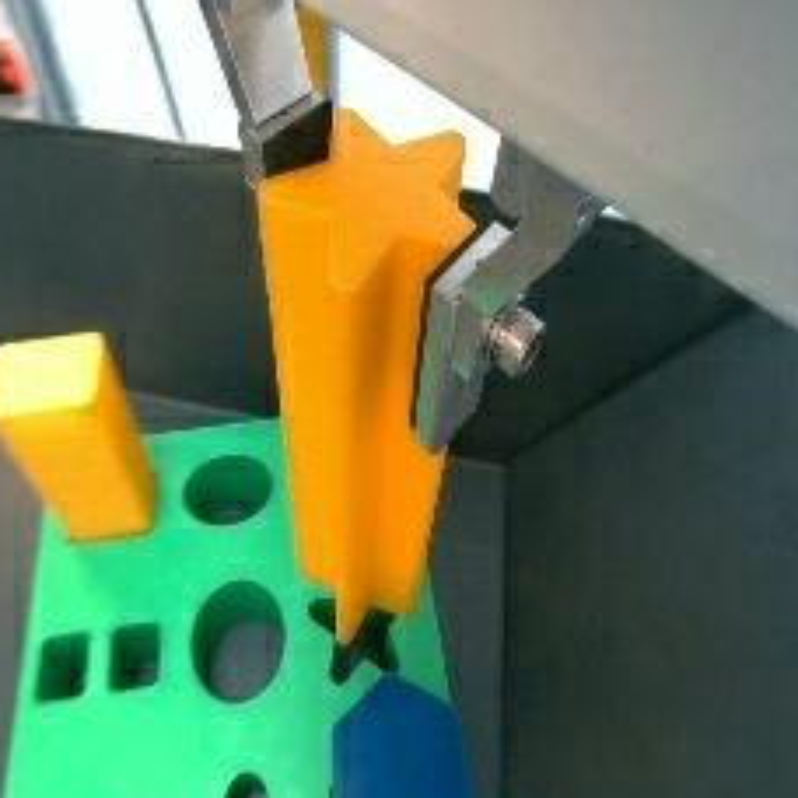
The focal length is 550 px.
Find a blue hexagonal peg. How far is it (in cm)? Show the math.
Location: (404, 775)
Opposite edges: (334, 782), (467, 782)
Apparent size = 467 − 334 = 133 px
Physical size ≈ 4.4 cm
Depth = focal length × physical size ÷ apparent size = 550 × 4.4 ÷ 133 = 18.2 cm
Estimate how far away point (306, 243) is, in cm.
13.2
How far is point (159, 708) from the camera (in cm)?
28.8
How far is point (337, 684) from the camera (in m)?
0.32
